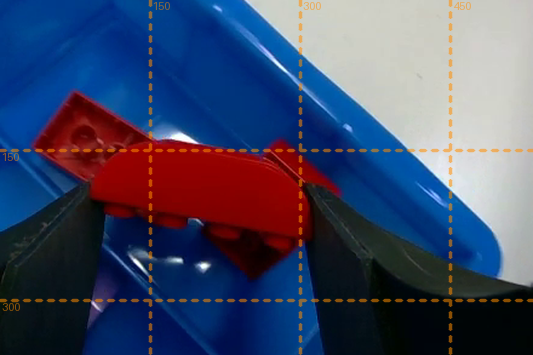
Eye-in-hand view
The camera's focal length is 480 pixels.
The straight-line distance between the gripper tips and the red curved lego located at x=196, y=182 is 24 mm.
